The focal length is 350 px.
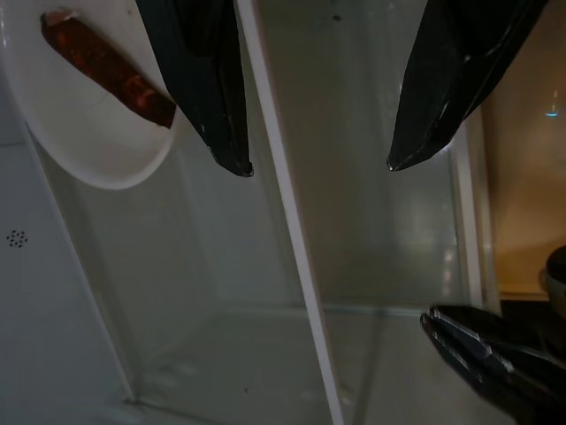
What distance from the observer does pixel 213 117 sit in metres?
0.08

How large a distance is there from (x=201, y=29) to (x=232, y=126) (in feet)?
0.07

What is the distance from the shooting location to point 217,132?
0.272ft

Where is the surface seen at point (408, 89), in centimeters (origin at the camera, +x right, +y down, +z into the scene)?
(3.2, -3.3, 8.9)

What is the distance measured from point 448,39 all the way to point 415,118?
0.02m

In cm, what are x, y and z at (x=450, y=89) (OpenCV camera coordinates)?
(3.4, -2.6, 7.0)

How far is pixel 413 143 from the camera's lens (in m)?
0.09

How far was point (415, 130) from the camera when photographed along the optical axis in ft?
0.29

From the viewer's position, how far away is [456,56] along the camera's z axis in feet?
0.22

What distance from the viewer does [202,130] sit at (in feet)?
0.27

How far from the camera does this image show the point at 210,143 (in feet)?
0.28

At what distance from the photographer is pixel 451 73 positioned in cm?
6.9

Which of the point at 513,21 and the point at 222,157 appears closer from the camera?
the point at 513,21

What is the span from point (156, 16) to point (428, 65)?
2.23 inches

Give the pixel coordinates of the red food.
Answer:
(103, 67)
